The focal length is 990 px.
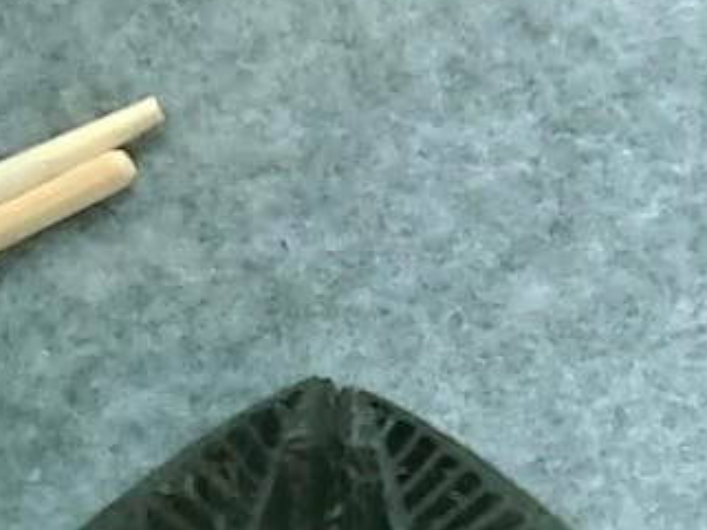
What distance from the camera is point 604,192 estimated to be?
14.1 centimetres

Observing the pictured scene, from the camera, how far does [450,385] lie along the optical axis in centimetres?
13.9

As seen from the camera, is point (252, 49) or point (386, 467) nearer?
point (386, 467)

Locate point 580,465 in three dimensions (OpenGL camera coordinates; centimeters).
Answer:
(3.1, -2.8, -13.7)

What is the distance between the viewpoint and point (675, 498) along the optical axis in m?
0.135

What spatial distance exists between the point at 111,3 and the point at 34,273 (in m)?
0.041

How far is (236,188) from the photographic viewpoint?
14.4 centimetres

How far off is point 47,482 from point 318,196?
54 mm

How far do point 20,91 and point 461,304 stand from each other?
71mm

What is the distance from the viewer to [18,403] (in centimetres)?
14.2

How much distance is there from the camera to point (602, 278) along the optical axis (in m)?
0.139

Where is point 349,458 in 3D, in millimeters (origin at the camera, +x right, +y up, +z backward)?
(0, -20, -106)

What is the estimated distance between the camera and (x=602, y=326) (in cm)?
13.9

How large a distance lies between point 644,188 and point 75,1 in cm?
8.8

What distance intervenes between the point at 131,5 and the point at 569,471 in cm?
9.3

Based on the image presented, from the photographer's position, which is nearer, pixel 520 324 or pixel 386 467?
pixel 386 467

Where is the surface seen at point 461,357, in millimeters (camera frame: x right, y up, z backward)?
(15, -13, -139)

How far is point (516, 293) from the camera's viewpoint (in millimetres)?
140

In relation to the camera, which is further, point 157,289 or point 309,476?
point 157,289

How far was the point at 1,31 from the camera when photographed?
149mm

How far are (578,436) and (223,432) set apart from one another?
5.2 cm
